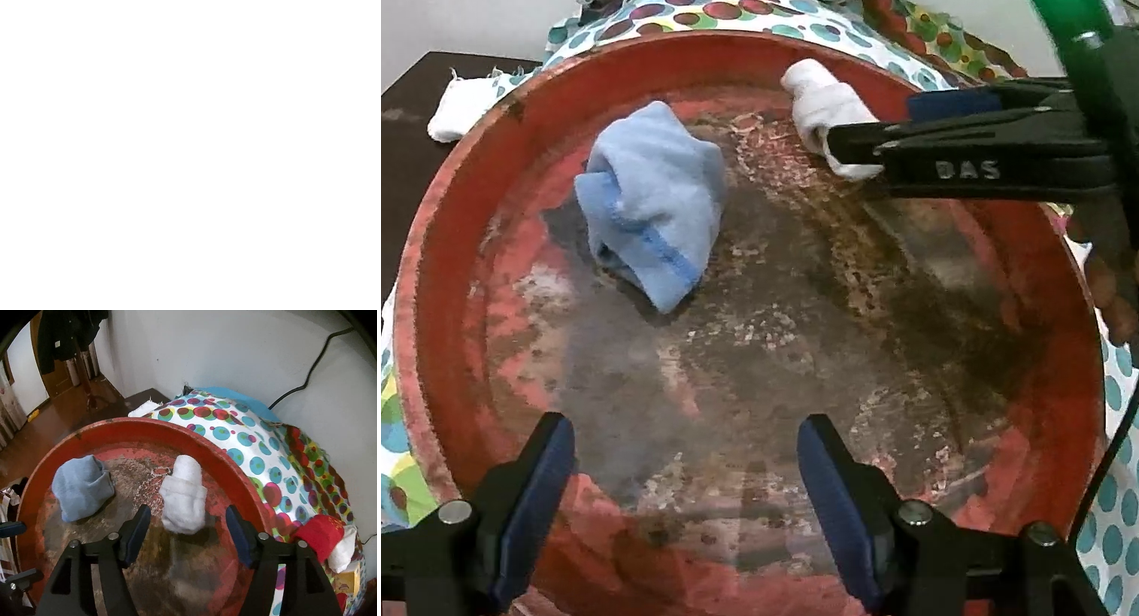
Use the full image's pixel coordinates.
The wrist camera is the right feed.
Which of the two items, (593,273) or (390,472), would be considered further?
(593,273)

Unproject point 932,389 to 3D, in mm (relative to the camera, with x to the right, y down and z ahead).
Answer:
(80, 37, 199)

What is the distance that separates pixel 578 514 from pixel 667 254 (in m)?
0.097

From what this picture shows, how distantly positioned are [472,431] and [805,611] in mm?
135

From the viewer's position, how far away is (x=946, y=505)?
0.569 feet

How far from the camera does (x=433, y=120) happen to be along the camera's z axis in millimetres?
374

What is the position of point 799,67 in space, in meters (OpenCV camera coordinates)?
(0.025, -0.131, 0.230)

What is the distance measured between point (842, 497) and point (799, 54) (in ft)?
0.839

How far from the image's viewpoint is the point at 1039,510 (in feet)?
0.546

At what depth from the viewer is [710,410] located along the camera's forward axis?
16.9 centimetres

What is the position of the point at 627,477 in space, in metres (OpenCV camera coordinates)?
(-0.045, 0.060, 0.149)

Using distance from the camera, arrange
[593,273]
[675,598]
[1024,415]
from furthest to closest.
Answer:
[1024,415], [593,273], [675,598]

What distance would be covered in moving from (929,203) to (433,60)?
0.616 meters

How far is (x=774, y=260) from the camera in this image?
21.1 cm

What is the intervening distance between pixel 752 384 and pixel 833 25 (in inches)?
11.40

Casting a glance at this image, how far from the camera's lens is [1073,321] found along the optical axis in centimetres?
21.3

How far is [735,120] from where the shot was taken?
0.830 ft

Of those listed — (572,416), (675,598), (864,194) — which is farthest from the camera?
(864,194)

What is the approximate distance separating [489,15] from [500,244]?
45.4cm

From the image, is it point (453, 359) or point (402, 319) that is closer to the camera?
point (402, 319)

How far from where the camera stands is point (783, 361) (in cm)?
18.7

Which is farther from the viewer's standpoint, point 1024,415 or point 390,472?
point 1024,415

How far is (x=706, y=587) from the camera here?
5.42 inches
